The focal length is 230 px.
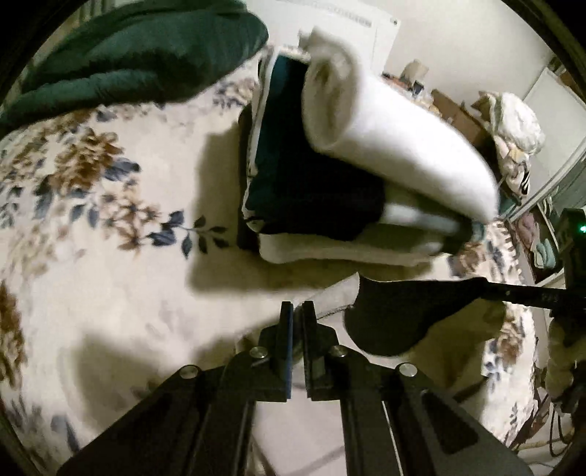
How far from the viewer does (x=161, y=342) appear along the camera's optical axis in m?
0.15

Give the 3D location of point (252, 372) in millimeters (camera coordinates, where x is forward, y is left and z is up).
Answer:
(66, 14, -41)

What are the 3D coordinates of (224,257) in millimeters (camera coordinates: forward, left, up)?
(212, 68, -9)

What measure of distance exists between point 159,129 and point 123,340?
0.997 ft

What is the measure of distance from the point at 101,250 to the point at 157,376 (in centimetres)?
13.7

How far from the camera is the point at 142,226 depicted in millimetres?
197

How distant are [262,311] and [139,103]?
455 mm

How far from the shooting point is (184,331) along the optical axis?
0.17m

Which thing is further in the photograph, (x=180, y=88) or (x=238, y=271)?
(x=180, y=88)

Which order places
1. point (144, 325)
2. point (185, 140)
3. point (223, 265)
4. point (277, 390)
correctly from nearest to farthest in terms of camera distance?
point (277, 390) < point (144, 325) < point (223, 265) < point (185, 140)

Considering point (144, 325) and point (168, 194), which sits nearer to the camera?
point (144, 325)

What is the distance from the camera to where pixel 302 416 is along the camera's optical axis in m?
0.16

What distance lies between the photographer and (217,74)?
0.36 metres

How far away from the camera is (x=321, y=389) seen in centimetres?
6.2

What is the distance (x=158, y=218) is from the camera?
206 mm

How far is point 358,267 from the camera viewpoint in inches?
10.54

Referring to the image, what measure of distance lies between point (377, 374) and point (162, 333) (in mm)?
171

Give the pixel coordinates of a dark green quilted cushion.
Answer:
(147, 55)
